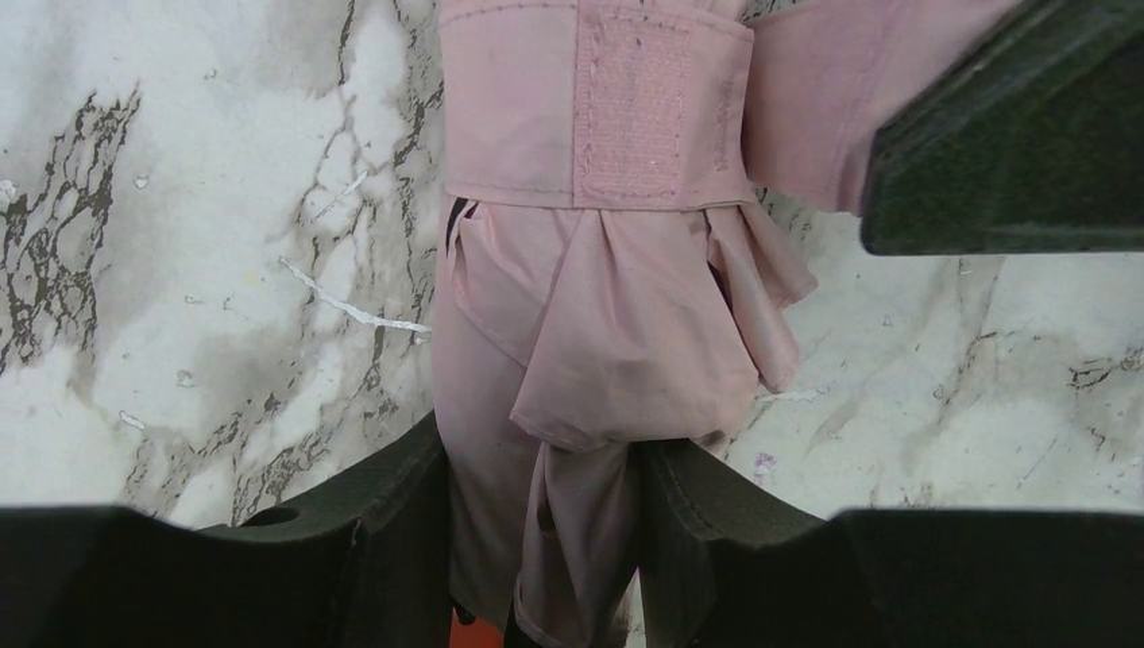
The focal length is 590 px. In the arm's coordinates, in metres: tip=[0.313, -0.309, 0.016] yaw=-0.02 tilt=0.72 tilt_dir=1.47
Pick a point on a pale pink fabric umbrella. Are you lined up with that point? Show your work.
Pale pink fabric umbrella: pixel (621, 270)
Spot straight below the gripper: (549, 404)
Error right in the image: about 0.010 m
Error up in the image: about 0.037 m
Image right, in the arm's axes = (cos(yaw), sin(yaw)) = (cos(-0.02), sin(-0.02)) = (1.000, -0.020)
Image up, in the arm's axes = (-sin(yaw), cos(yaw)) = (0.020, 1.000)
Move = error right * image right + error up * image up = 0.010 * (1.000, -0.020) + 0.037 * (0.020, 1.000) = (0.011, 0.037) m
New position = tip + move = (0.313, -0.309) + (0.011, 0.037) = (0.324, -0.272) m
Distance to move = sqrt(0.011^2 + 0.037^2) = 0.039 m
Lined up (within 0.02 m)? 0.039 >= 0.02, so no
